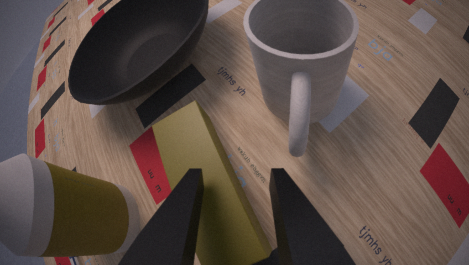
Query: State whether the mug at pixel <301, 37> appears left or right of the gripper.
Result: right
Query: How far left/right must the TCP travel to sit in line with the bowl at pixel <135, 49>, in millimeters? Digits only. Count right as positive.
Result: -129
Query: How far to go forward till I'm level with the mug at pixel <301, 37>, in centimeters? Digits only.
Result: 7.6
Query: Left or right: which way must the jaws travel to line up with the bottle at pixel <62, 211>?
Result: left
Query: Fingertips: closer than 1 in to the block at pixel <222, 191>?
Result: Yes
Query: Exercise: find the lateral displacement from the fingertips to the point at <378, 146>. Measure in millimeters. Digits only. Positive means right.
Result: 109
